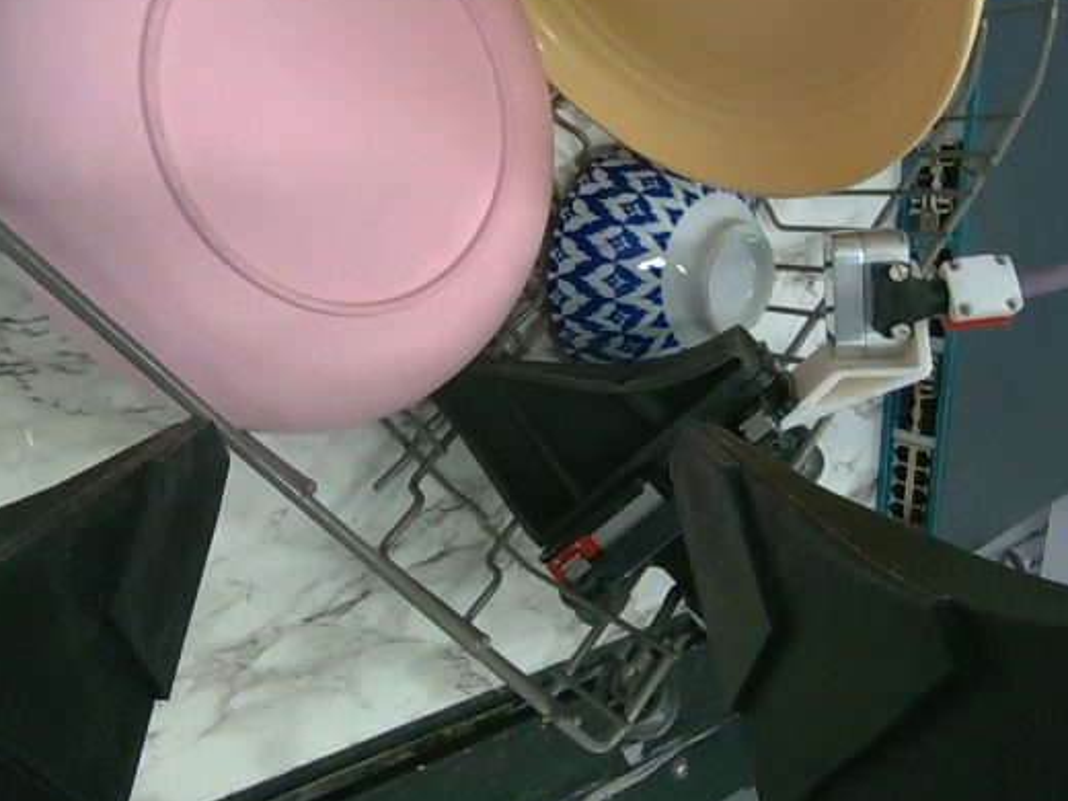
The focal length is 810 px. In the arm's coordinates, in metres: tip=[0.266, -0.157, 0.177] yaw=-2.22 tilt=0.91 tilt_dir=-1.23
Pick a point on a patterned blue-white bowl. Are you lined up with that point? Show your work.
Patterned blue-white bowl: pixel (662, 257)
Going straight down, the gripper lands at: (258, 361)
Error right in the picture ~ 0.171 m
Error up in the picture ~ 0.023 m
Picture right, in the arm's axes = (cos(yaw), sin(yaw)) = (cos(-2.22), sin(-2.22)) = (-0.605, -0.797)
Picture up, in the arm's axes = (-sin(yaw), cos(yaw)) = (0.797, -0.605)
Move = error right * picture right + error up * picture up = 0.171 * (-0.605, -0.797) + 0.023 * (0.797, -0.605) = (-0.085, -0.150) m
Target = tip + move = (0.266, -0.157) + (-0.085, -0.150) = (0.181, -0.307) m
Length of the move = sqrt((-0.085)**2 + (-0.150)**2) = 0.172 m
Lined up (within 0.02 m)? 0.172 >= 0.02, so no
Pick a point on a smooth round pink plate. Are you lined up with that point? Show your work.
Smooth round pink plate: pixel (255, 99)
Going straight down, the gripper lands at: (258, 361)
Error right in the picture ~ 0.003 m
Error up in the picture ~ 0.072 m
Picture right, in the arm's axes = (cos(yaw), sin(yaw)) = (cos(-2.22), sin(-2.22)) = (-0.605, -0.797)
Picture up, in the arm's axes = (-sin(yaw), cos(yaw)) = (0.797, -0.605)
Move = error right * picture right + error up * picture up = 0.003 * (-0.605, -0.797) + 0.072 * (0.797, -0.605) = (0.056, -0.046) m
Target = tip + move = (0.266, -0.157) + (0.056, -0.046) = (0.322, -0.203) m
Length of the move = sqrt(0.056**2 + (-0.046)**2) = 0.072 m
Lined up (within 0.02 m)? 0.072 >= 0.02, so no
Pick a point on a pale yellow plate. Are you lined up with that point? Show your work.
Pale yellow plate: pixel (756, 7)
Going straight down, the gripper lands at: (258, 361)
Error right in the picture ~ 0.144 m
Error up in the picture ~ 0.106 m
Picture right, in the arm's axes = (cos(yaw), sin(yaw)) = (cos(-2.22), sin(-2.22)) = (-0.605, -0.797)
Picture up, in the arm's axes = (-sin(yaw), cos(yaw)) = (0.797, -0.605)
Move = error right * picture right + error up * picture up = 0.144 * (-0.605, -0.797) + 0.106 * (0.797, -0.605) = (-0.003, -0.179) m
Target = tip + move = (0.266, -0.157) + (-0.003, -0.179) = (0.263, -0.336) m
Length of the move = sqrt((-0.003)**2 + (-0.179)**2) = 0.179 m
Lined up (within 0.02 m)? 0.179 >= 0.02, so no
